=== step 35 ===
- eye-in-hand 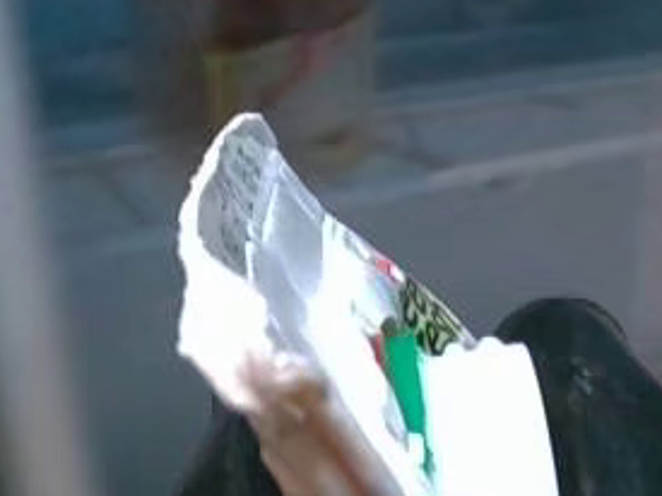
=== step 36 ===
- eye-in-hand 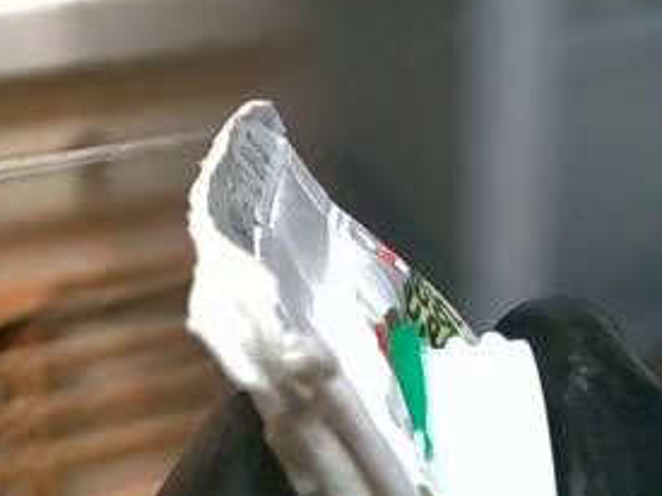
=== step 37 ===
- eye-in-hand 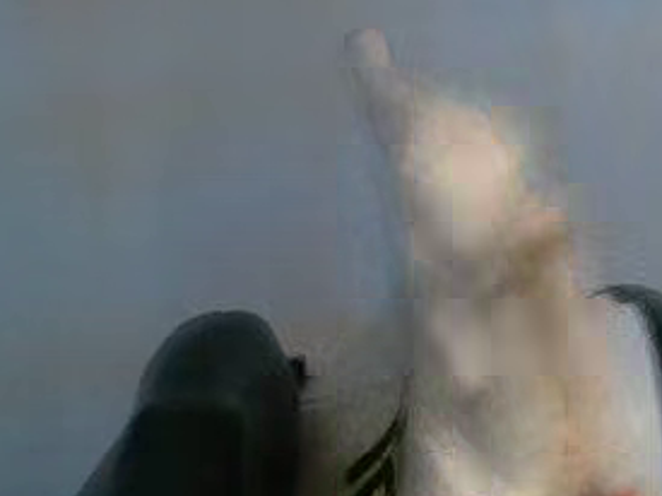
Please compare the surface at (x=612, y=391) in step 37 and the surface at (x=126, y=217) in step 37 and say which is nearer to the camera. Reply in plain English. The closer one is the surface at (x=612, y=391) in step 37.
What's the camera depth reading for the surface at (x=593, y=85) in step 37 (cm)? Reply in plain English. The surface at (x=593, y=85) in step 37 sits about 16.7 cm away.
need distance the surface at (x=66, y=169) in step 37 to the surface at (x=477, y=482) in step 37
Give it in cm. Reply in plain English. Around 11.6 cm, point to point.
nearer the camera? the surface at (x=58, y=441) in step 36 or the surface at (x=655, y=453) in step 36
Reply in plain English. The surface at (x=655, y=453) in step 36 is the nearer one.
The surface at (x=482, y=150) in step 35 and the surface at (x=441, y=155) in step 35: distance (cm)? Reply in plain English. My estimate is 1.7 cm.
